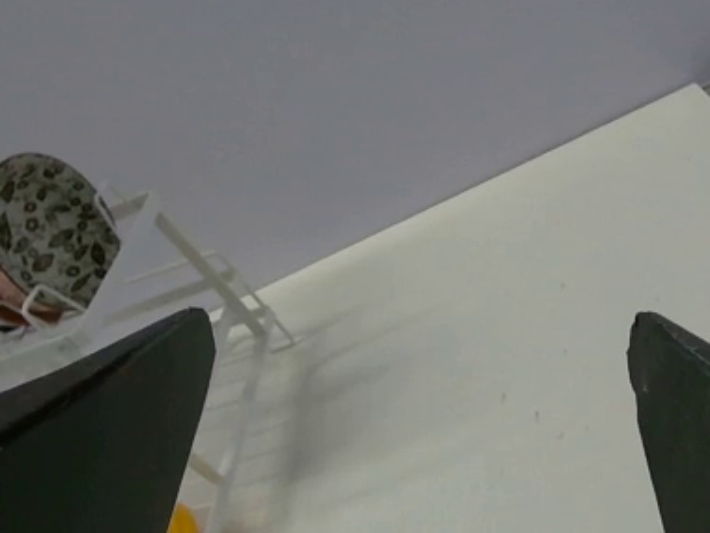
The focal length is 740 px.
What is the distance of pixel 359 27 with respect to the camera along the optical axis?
70.4 cm

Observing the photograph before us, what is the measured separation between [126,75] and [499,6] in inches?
14.49

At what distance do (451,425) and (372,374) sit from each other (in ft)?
0.374

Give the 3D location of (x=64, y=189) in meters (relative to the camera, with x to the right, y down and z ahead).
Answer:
(-0.219, -0.059, 0.582)

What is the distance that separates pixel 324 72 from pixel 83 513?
26.30 inches

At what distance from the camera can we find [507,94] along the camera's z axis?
75.1 centimetres

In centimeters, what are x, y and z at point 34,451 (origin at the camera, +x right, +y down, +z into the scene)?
(-3.8, 2.2, 9.3)

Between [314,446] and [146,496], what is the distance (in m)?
0.561

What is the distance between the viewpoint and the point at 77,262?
0.598 meters

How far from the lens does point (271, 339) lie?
820mm

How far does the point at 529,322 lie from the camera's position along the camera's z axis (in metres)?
0.636

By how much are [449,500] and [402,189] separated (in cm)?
37.2

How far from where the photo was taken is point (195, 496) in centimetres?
70.7

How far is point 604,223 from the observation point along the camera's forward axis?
2.203 feet

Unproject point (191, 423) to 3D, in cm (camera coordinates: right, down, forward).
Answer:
(-3.1, 3.0, 14.5)

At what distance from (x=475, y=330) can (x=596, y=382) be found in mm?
138

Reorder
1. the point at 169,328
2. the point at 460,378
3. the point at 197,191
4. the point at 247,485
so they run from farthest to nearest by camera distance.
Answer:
the point at 197,191
the point at 247,485
the point at 460,378
the point at 169,328

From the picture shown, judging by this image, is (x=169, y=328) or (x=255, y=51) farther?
(x=255, y=51)

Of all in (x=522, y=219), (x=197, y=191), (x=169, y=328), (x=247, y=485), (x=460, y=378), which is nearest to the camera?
(x=169, y=328)

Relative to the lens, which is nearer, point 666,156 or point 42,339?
point 42,339

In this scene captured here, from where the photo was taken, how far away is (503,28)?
707mm

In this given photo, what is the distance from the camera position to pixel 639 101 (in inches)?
29.84

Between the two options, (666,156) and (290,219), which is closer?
(666,156)
